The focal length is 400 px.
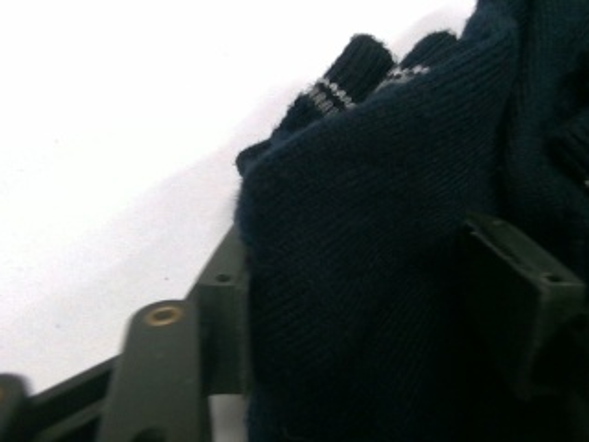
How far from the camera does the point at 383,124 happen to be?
7.7 centimetres

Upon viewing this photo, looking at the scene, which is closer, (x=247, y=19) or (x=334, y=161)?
(x=334, y=161)

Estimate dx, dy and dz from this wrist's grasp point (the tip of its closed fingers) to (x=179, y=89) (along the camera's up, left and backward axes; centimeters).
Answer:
(5.0, 5.6, -2.0)

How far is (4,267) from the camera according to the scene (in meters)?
0.107

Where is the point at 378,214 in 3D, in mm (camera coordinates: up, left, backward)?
(1, -17, -80)

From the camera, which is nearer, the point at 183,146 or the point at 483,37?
the point at 483,37

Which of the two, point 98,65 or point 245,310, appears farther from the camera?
point 98,65

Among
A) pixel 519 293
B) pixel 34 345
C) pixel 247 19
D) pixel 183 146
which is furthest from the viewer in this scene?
pixel 247 19

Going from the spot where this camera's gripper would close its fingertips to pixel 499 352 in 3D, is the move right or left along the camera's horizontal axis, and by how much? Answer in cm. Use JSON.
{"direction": "right", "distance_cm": 2.2}

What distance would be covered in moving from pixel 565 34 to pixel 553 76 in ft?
0.038

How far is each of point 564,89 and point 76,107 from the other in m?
0.138

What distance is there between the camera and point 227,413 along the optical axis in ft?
0.272

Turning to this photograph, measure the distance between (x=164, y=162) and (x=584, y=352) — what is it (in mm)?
111

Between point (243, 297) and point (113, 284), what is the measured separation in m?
0.052

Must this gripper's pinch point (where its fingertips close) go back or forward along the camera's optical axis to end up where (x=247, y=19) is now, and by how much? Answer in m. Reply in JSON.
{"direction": "forward", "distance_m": 0.034}

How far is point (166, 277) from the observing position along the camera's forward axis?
108 mm

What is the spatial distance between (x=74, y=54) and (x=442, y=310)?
0.450 feet

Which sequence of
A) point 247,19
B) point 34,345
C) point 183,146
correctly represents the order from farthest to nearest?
point 247,19 > point 183,146 > point 34,345

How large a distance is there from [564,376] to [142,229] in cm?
10.3

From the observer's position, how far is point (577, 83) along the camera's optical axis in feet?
0.305

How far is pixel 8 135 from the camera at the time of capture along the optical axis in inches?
4.82

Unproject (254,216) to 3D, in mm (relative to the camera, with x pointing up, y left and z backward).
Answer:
(1, 7, -76)

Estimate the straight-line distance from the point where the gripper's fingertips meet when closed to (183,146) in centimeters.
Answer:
6.1

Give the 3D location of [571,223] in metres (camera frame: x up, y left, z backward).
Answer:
(-0.001, -0.063, -0.086)

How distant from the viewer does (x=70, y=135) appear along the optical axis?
0.405ft

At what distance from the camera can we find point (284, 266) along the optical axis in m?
0.076

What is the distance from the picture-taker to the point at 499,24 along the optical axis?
0.292 feet
